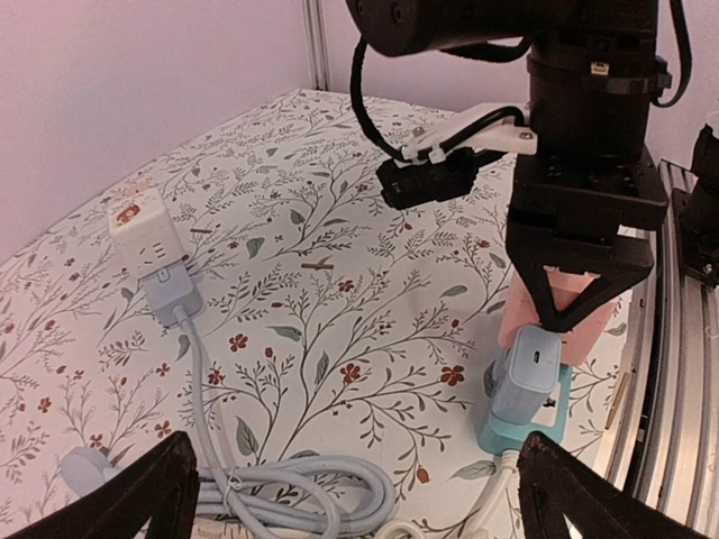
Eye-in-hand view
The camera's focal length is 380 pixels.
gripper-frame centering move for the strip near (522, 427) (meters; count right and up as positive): [0.098, -0.085]
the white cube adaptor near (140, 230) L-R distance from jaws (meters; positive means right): -0.185
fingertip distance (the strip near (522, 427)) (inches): 5.9
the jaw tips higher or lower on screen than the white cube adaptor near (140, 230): lower
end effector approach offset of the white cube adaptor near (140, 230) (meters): 0.214
